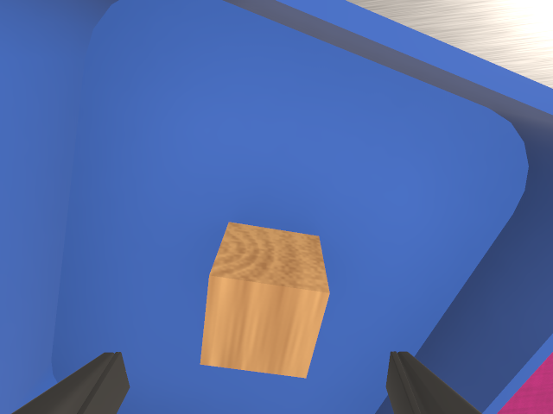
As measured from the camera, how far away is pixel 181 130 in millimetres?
111

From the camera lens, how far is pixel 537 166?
0.107 meters

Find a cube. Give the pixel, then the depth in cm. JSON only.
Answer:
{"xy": [264, 301], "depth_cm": 9.5}

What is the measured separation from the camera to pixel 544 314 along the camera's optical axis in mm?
96

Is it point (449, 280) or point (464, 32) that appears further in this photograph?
point (449, 280)

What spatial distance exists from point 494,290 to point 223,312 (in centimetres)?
9.5

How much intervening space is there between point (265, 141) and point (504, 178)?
0.084 meters

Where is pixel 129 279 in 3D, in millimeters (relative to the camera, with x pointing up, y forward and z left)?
(-29, 135, 59)

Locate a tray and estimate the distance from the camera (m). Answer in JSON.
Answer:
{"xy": [279, 140], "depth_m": 0.111}

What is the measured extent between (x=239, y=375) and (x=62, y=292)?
0.275 ft

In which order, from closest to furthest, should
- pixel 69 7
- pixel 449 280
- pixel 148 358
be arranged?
pixel 69 7 < pixel 449 280 < pixel 148 358

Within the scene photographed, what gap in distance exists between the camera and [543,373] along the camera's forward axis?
6.05 inches

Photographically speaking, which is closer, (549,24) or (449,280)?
(549,24)

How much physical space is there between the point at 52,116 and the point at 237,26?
0.059 m

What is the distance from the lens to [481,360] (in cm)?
11.2

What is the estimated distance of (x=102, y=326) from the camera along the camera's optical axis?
0.145 meters

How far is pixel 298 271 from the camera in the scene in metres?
0.101

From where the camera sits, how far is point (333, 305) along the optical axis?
137mm

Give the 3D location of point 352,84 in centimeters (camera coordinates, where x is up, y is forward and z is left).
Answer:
(3.8, 10.3, -2.4)
